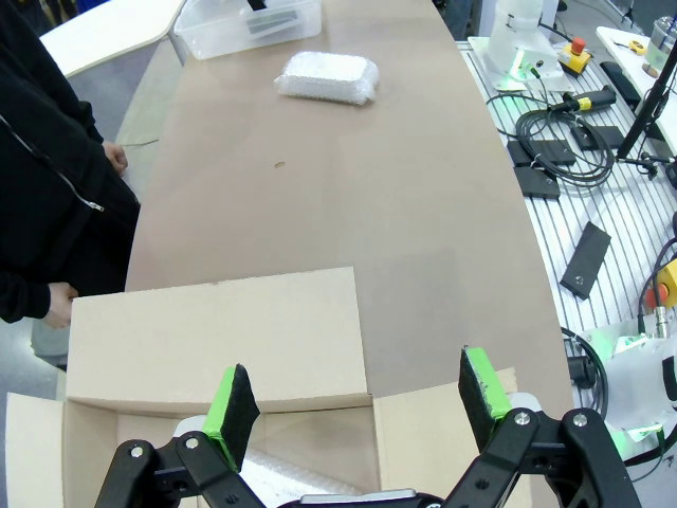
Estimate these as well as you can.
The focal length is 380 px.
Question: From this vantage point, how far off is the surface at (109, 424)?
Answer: 40.6 centimetres

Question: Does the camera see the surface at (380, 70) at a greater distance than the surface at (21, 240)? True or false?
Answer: true

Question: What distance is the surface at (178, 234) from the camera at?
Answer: 54.7 centimetres

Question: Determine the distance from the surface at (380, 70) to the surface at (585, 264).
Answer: 52.1 centimetres

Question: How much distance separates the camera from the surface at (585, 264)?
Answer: 58.8 centimetres

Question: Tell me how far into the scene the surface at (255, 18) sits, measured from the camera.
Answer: 65.2 centimetres

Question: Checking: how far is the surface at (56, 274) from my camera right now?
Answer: 58.8 centimetres

